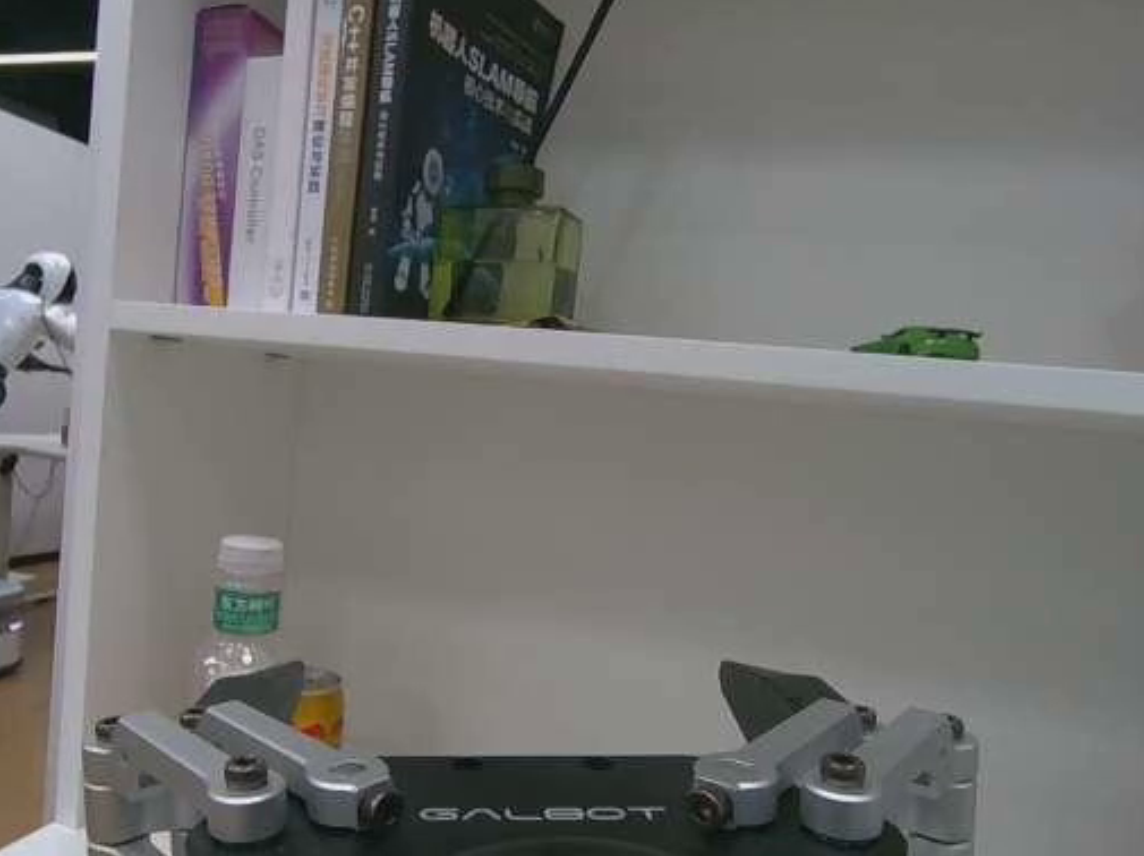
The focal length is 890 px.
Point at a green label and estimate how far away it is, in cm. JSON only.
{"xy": [241, 610], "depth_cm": 53.9}
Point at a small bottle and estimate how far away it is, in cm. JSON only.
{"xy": [506, 247], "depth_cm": 57.5}
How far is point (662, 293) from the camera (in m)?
0.663
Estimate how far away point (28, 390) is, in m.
4.153
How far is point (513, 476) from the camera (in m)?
0.703
